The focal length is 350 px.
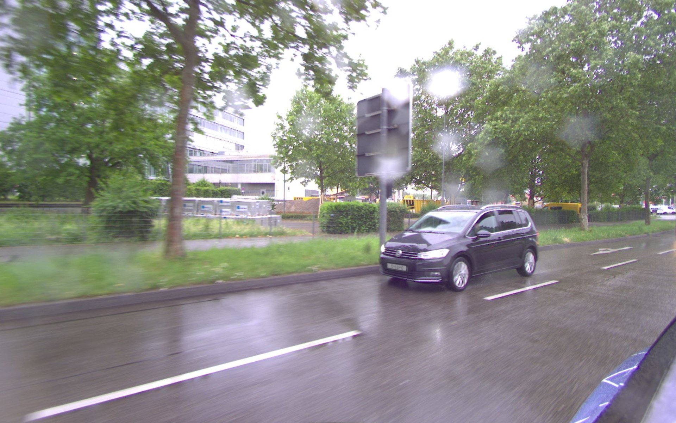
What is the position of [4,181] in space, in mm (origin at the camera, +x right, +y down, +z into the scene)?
(-20065, -1546, 21306)

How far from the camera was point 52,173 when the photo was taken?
17.4 metres

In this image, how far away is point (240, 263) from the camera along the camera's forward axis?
764cm

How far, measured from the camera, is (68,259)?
22.6 feet

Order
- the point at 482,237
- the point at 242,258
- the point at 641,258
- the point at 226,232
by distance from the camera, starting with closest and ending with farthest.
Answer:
the point at 482,237 → the point at 242,258 → the point at 641,258 → the point at 226,232

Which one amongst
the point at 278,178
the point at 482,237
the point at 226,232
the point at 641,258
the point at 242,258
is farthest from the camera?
the point at 278,178

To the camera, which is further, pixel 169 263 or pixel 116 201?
pixel 116 201

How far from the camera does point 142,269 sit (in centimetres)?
720

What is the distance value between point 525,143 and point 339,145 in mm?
15082

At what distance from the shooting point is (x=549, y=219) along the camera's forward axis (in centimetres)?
3532

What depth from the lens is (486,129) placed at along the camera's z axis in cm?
2158

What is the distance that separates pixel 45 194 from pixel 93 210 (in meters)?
13.8

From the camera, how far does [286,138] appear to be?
31.7 m

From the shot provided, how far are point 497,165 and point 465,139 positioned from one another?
310 centimetres

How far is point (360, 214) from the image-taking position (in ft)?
67.8

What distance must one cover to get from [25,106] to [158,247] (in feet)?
55.7

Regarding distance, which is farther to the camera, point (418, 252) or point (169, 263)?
point (169, 263)

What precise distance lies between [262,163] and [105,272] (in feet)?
206

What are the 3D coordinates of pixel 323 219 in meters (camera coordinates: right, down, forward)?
(-0.58, 0.67, 19.99)

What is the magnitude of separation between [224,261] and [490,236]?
582 cm

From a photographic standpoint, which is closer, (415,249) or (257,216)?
(415,249)

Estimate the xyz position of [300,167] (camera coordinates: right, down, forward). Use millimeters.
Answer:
(-3409, -3918, 35693)

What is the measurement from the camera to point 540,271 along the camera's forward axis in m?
8.75
